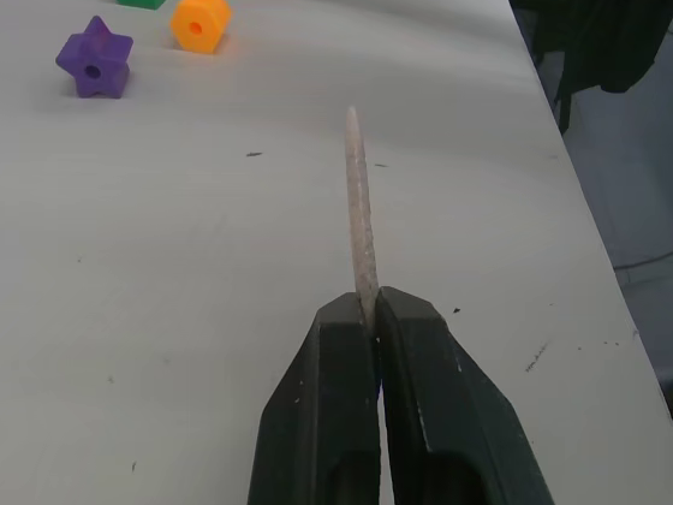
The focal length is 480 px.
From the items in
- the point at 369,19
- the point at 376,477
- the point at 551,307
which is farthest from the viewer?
the point at 369,19

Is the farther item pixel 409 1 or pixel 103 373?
pixel 409 1

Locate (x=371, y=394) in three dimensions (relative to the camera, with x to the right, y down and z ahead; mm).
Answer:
(5, 19, 64)

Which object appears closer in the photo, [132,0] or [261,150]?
[261,150]

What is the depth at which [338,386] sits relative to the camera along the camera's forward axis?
66 millimetres

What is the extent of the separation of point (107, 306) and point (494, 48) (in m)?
0.310

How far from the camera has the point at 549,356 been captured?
17.1 centimetres

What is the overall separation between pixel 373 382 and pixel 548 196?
0.198m

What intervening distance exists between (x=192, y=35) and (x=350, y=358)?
0.274m

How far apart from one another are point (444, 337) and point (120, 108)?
0.235m

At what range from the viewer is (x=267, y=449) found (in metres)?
0.063

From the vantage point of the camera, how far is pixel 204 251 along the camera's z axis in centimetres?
18.6

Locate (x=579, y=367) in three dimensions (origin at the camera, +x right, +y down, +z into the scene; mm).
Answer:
(87, 41, 169)

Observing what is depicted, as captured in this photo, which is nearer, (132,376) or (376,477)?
(376,477)

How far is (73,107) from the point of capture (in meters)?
0.246

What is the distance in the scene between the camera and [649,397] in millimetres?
164

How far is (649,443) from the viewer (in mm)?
154

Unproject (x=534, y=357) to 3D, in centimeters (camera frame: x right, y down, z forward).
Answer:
(7.1, 3.8, 17.0)

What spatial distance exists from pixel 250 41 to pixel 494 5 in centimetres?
21.8

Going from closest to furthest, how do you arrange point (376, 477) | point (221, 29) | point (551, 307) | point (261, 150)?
point (376, 477), point (551, 307), point (261, 150), point (221, 29)

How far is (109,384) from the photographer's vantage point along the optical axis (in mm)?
147

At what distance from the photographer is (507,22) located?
1.236ft
